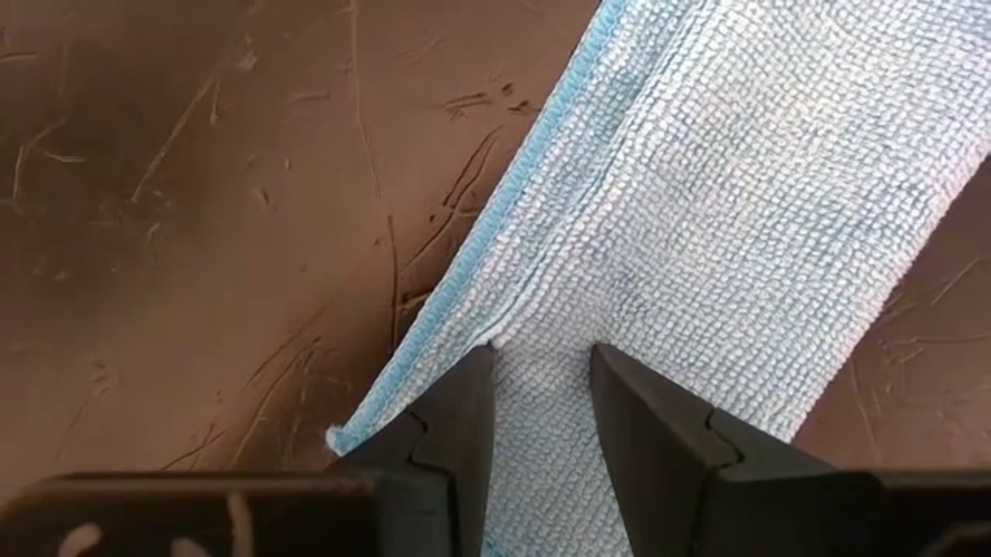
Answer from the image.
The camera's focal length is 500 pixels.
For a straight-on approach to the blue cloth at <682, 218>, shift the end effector 3 centimeters right and 3 centimeters up.
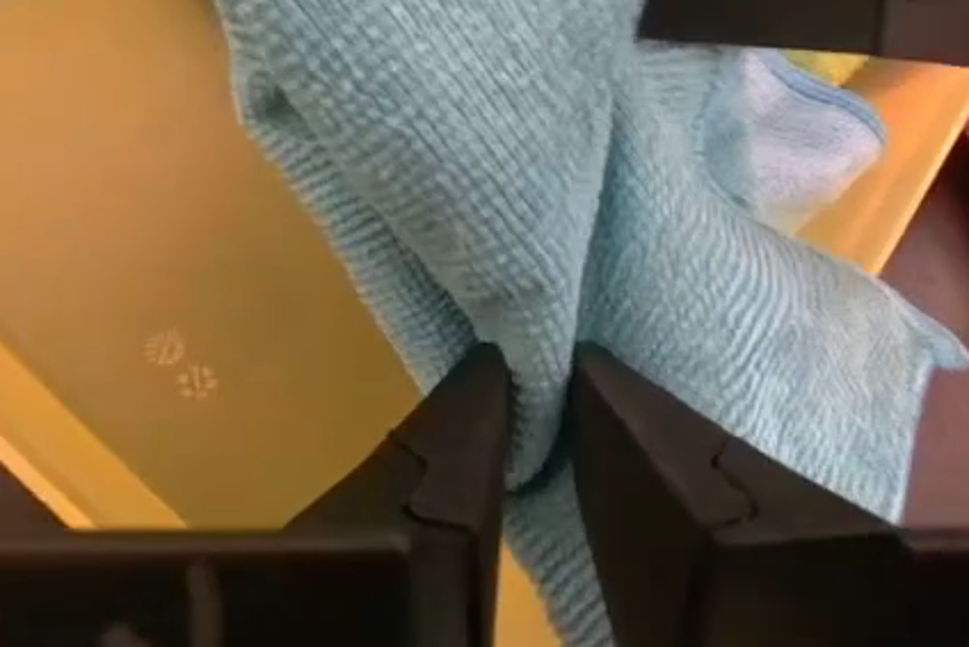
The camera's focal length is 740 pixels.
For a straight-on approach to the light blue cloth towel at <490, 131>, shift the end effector 1 centimeter left and 4 centimeters up.
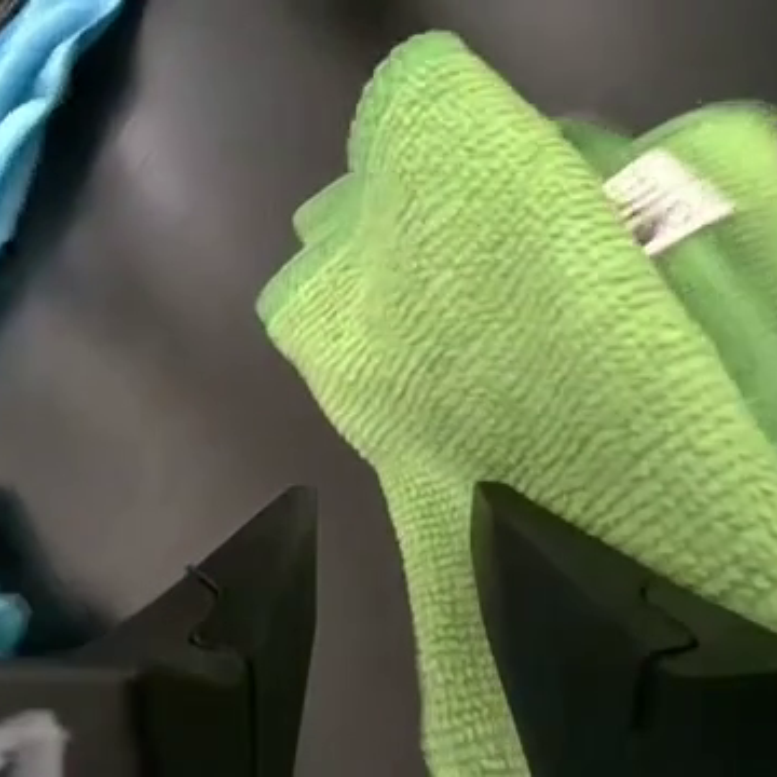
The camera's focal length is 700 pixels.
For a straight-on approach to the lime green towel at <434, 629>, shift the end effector 1 centimeter right and 2 centimeters down.
